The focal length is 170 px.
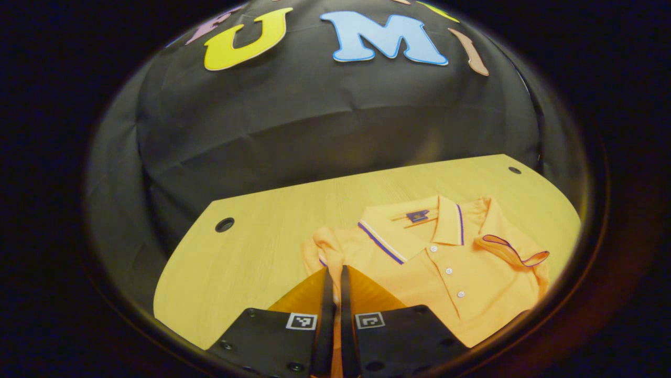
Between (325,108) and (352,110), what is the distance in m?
0.071

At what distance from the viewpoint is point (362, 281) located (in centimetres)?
11.2

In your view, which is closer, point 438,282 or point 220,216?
point 438,282

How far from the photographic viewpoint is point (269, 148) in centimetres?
44.0

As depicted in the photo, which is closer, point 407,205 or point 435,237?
point 435,237

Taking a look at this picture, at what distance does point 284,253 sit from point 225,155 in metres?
0.416

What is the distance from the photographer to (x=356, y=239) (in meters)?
0.223

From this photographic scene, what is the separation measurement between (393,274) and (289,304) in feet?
0.440

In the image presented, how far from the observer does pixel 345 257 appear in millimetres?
193

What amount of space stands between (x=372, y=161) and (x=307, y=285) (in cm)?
43.0

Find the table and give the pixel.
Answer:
(251, 252)

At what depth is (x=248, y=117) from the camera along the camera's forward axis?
0.385 meters

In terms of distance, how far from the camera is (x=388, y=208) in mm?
266

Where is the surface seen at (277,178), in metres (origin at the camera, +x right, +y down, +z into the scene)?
(-0.179, -0.056, 0.492)

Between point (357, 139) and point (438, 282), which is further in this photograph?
point (357, 139)

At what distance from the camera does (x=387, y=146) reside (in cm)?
44.6

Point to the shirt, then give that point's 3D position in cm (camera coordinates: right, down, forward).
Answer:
(445,283), at (12.5, 11.5, 13.4)

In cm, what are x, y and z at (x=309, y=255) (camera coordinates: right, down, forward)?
(-3.5, 9.1, 20.4)

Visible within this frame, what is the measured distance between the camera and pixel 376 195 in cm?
33.6
